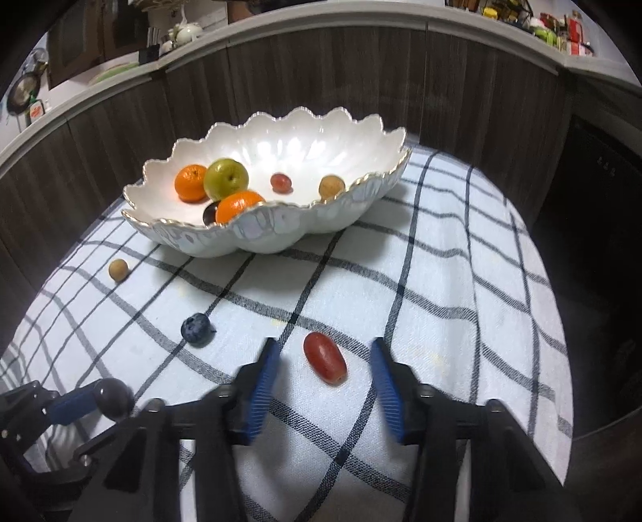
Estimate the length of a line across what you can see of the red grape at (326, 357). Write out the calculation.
Real span ≈ 1.8 cm
Endpoints: (310, 367), (340, 350)
Apparent span = √((340 − 310)² + (367 − 350)²) = 34 px
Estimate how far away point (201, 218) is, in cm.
22.8
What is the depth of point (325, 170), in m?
0.279
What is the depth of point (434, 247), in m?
0.183
